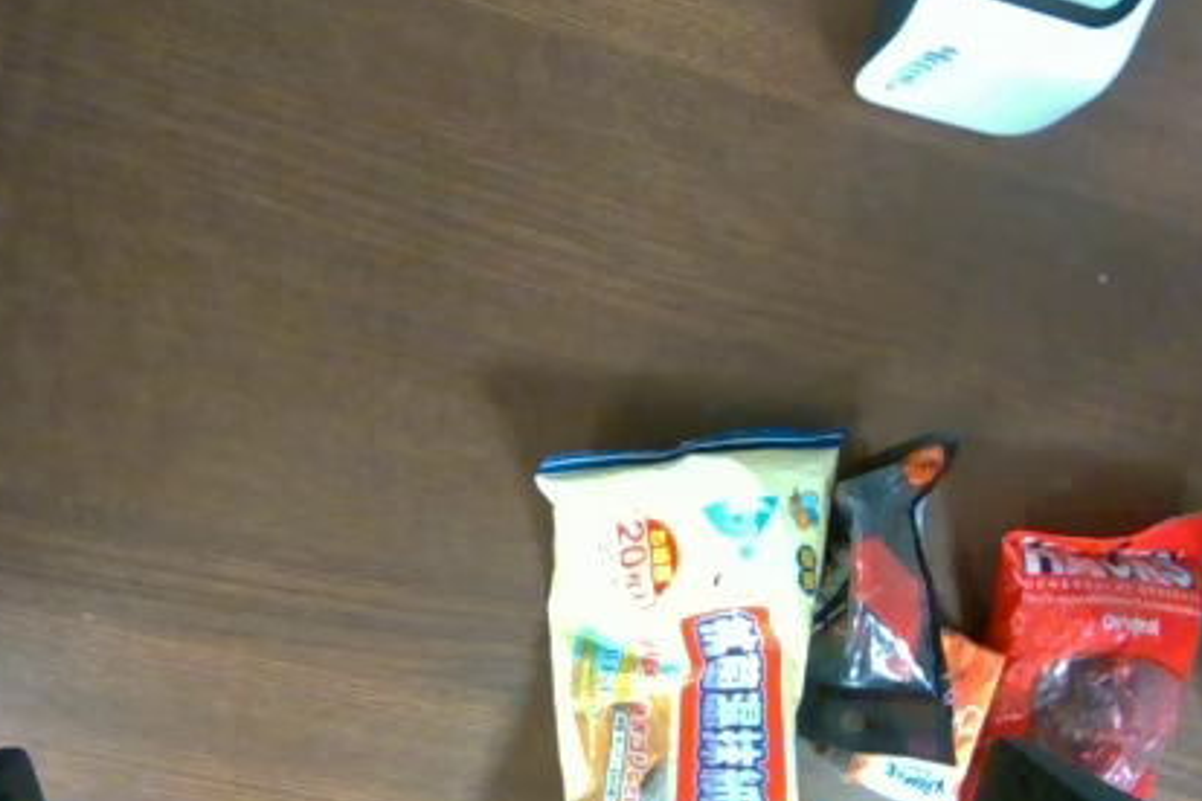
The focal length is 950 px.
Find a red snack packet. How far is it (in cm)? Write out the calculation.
Pixel: (1098, 622)
Edge pixels: (1007, 662), (1182, 691)
Size in the image = √((1182 − 1007)² + (691 − 662)²) = 177 px
True size ≈ 7.6 cm
Depth = focal length × true size ÷ size in the image = 950 × 7.6 ÷ 177 = 40.8 cm
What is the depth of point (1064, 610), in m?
0.401
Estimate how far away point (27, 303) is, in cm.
36.8
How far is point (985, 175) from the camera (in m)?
0.417
